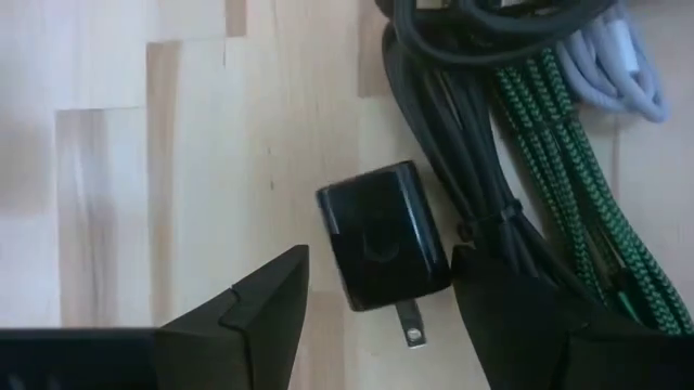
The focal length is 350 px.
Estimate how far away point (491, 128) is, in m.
0.115
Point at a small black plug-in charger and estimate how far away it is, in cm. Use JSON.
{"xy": [382, 236], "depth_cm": 10.1}
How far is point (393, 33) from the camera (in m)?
0.114
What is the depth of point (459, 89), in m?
0.105
